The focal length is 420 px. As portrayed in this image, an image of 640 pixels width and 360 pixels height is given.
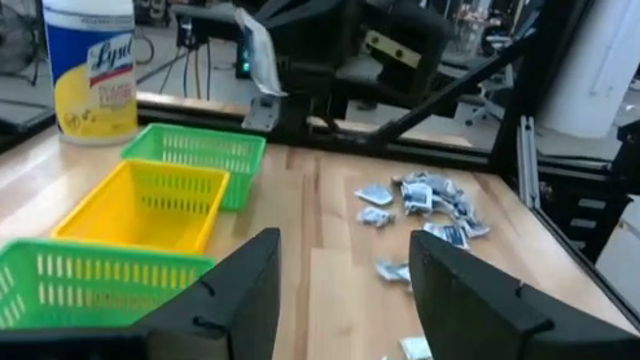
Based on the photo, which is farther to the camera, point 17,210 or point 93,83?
point 93,83

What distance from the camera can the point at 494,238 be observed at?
0.526 m

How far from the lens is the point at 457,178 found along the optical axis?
0.681 metres

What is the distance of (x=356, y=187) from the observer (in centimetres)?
59.5

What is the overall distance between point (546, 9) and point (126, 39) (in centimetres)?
59.0

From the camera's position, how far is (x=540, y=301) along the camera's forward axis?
6.9cm

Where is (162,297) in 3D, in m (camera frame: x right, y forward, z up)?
(-0.121, 0.320, -0.090)

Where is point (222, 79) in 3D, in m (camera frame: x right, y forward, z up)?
(-0.892, 3.789, 0.916)

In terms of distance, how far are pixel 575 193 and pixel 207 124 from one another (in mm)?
634

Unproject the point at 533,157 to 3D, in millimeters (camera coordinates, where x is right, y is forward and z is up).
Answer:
(332, 659, 36)

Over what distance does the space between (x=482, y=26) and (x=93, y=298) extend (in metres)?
4.984

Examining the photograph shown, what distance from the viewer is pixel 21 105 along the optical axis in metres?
2.903

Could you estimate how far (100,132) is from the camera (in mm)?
577

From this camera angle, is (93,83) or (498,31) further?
(498,31)

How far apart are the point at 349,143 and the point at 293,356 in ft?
1.422

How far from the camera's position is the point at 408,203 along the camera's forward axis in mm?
544

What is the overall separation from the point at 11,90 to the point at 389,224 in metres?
3.692

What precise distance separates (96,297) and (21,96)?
350.2cm

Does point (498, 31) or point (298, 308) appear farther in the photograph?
point (498, 31)

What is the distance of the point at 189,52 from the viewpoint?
3.812 ft

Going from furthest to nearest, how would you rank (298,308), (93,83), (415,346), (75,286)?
1. (93,83)
2. (298,308)
3. (415,346)
4. (75,286)

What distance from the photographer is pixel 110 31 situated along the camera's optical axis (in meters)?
0.531

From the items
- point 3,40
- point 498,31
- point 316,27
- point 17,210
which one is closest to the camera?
point 316,27
